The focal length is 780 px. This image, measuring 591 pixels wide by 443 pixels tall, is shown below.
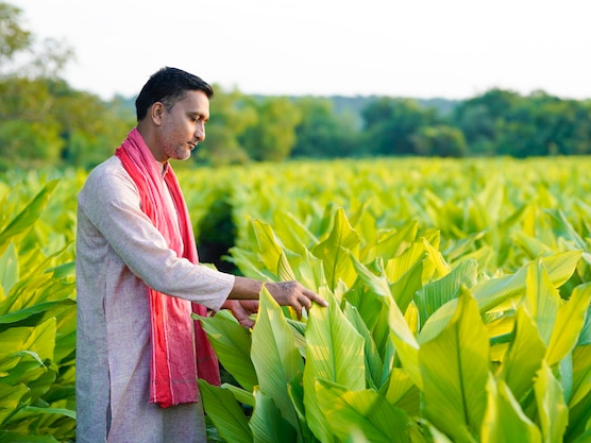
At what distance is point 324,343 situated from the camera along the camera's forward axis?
183cm

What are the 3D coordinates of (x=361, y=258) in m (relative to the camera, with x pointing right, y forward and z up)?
(0.27, 3.17, -0.15)

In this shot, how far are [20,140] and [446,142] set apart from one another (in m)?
47.4

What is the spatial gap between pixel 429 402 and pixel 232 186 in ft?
38.4

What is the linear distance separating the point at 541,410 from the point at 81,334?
146cm

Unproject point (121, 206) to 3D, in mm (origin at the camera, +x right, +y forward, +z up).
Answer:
(-482, 2166, 41)

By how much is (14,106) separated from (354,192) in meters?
24.3

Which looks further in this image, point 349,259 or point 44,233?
point 44,233

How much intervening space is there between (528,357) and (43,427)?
7.04ft

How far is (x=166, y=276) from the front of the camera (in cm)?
213

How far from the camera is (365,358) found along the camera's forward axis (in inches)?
79.3

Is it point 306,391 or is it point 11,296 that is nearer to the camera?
point 306,391

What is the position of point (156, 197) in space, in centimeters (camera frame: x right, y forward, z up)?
(-41, 232, 7)

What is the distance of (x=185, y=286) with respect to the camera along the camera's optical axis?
7.03 ft

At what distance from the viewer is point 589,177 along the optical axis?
428 inches

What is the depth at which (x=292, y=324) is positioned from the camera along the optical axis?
225cm

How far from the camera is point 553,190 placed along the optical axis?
8.22m

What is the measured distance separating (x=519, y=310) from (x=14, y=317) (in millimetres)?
1624

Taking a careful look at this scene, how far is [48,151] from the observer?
59083 millimetres

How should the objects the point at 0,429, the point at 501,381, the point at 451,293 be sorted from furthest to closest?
1. the point at 0,429
2. the point at 451,293
3. the point at 501,381

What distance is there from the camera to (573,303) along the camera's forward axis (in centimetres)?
162

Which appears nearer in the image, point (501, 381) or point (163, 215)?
point (501, 381)

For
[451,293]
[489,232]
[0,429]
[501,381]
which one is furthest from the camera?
[489,232]
